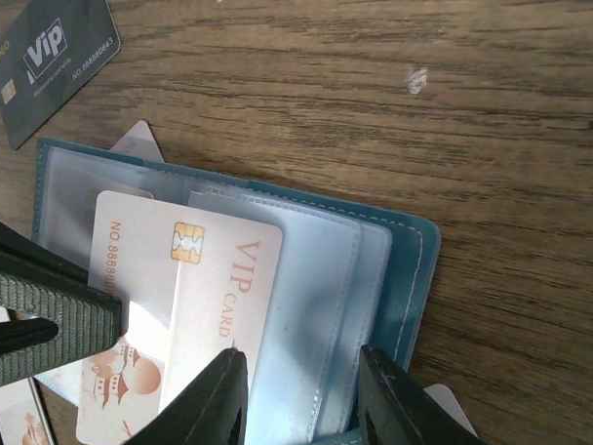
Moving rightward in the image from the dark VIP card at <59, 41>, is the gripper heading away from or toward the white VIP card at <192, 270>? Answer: toward
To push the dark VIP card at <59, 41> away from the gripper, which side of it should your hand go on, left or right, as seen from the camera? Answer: right
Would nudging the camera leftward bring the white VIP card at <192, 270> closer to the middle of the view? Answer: yes
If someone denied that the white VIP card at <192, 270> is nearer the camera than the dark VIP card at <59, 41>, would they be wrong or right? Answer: wrong
